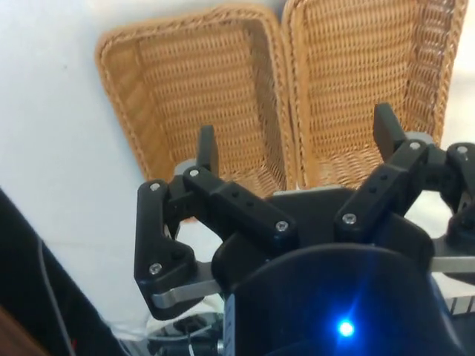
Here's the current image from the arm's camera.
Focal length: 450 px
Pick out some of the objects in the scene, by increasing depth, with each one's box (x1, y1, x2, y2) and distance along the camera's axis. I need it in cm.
brown wicker basket: [96, 5, 296, 197]; 55.1 cm
brown wicker basket: [283, 0, 467, 188]; 55.3 cm

